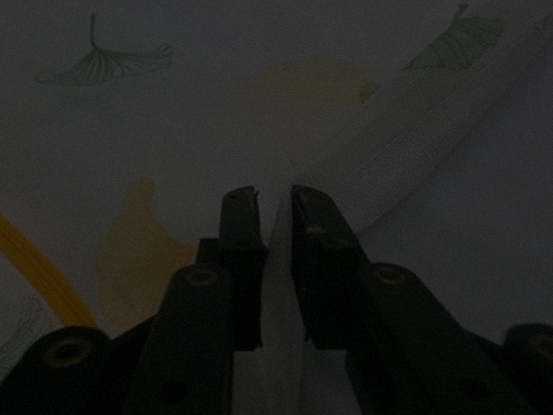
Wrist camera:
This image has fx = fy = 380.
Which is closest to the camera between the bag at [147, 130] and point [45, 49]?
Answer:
bag at [147, 130]
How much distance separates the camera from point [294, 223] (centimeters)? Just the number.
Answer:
9.3
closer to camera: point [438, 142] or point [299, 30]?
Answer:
point [438, 142]
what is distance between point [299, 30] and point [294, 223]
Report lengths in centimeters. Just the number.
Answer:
9.2
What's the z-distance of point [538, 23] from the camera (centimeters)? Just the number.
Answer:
11.6
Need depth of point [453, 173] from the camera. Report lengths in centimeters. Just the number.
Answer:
12.0
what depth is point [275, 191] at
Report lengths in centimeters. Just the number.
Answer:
11.7
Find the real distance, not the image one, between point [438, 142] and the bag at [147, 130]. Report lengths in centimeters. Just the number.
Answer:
10.4
